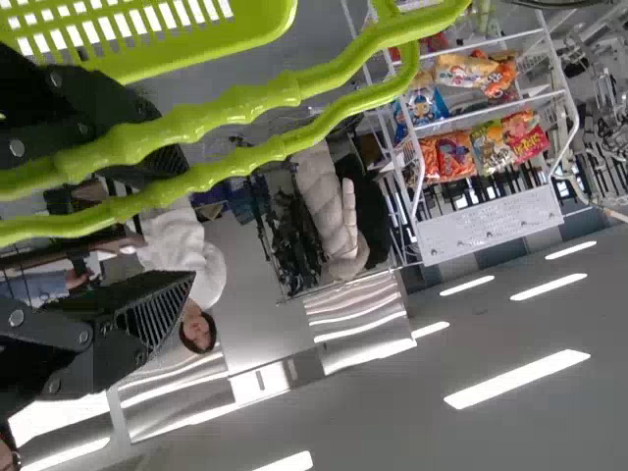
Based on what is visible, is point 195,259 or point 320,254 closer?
point 195,259

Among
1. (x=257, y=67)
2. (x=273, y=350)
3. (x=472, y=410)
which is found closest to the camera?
(x=257, y=67)

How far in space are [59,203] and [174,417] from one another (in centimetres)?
228.6

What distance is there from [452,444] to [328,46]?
2.719m

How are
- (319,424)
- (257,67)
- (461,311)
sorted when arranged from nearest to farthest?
(257,67)
(319,424)
(461,311)

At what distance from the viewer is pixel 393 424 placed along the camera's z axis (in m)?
3.024

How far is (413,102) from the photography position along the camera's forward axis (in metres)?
1.638

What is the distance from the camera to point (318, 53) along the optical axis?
2498 mm

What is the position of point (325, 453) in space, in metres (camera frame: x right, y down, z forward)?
(0.091, 1.679, 2.891)

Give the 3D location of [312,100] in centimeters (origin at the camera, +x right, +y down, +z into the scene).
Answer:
(-0.5, -107.5, 315.3)

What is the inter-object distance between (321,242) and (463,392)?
1752mm

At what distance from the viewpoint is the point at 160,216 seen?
7.270 ft

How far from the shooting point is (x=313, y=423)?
346.8 cm

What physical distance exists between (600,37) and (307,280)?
3.390m

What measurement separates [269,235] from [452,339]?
2.640m

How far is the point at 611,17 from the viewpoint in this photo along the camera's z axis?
299.6 cm

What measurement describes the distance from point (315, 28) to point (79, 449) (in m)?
5.029

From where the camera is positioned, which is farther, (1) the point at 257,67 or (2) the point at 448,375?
(2) the point at 448,375

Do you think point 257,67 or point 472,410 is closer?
point 257,67

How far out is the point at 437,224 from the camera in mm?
1694

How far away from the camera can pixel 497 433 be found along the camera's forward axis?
2.500 metres

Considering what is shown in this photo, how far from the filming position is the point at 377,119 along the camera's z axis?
3817 millimetres

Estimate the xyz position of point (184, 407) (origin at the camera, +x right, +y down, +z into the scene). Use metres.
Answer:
(-1.271, 1.747, 3.796)
